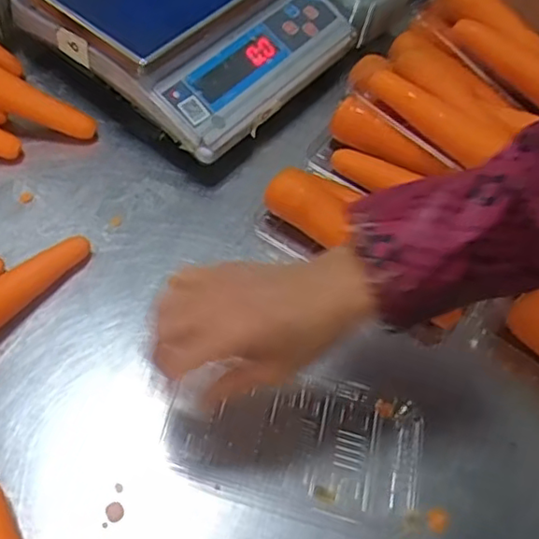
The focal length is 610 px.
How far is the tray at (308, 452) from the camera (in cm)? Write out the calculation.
Opposite edges: (163, 426), (420, 461)
Actual size ≈ 21.3 cm
Size in the image = √((420 − 163)² + (461 − 426)²) = 259 px
Depth = focal length × actual size / size in the image = 610 × 21.3 / 259 = 50.2 cm
